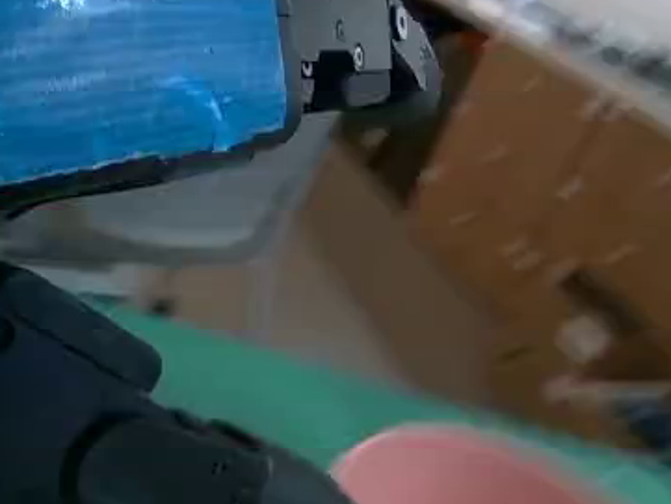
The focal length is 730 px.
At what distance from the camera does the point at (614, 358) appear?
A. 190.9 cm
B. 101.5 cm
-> A.
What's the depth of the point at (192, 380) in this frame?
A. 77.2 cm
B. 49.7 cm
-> B.
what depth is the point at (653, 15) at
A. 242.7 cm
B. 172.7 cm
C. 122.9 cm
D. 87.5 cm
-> A.
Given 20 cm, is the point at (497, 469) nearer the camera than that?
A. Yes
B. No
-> B.
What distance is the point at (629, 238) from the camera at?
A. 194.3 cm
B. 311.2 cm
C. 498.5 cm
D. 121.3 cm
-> A.
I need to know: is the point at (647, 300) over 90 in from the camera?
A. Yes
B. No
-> B.
